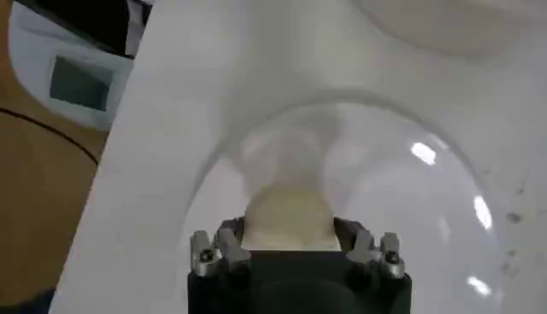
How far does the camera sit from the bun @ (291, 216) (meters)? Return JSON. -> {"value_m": 0.208}
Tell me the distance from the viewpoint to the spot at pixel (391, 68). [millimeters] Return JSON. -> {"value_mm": 318}
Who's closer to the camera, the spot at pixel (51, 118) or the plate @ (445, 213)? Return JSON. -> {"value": "plate @ (445, 213)"}
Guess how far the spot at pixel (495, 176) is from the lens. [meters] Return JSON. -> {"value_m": 0.315}
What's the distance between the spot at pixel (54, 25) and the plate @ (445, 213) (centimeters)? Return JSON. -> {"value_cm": 108.2}
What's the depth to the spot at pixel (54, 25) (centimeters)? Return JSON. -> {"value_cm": 82.0}
